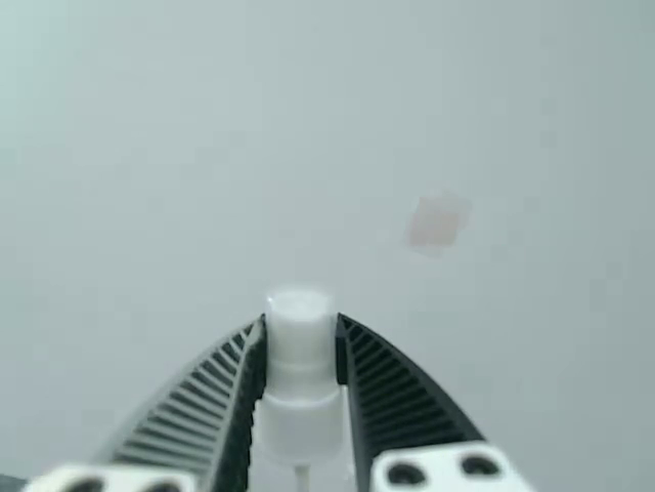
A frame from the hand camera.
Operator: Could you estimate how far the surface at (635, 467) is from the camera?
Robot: around 603mm
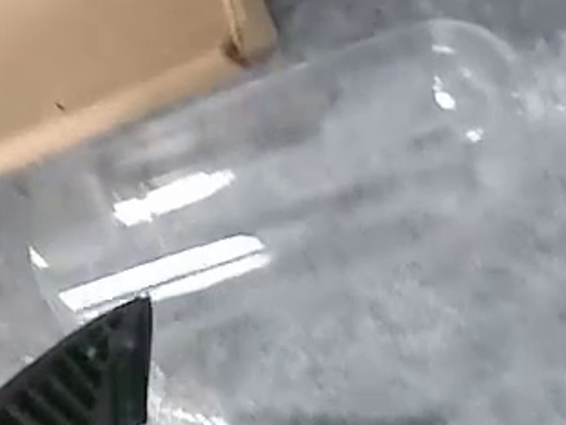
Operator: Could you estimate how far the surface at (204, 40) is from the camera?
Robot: around 175mm
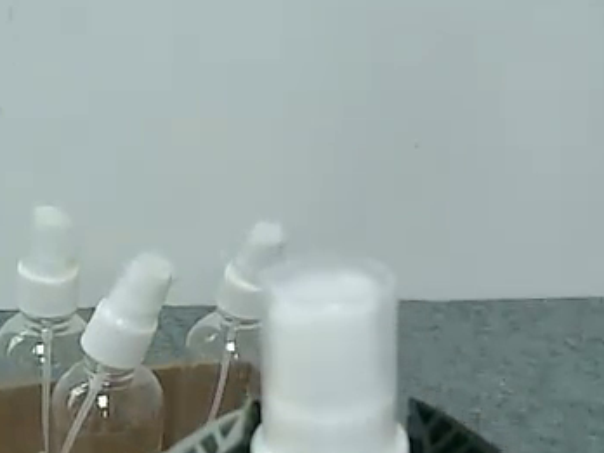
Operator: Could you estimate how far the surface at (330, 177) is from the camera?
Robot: around 587mm
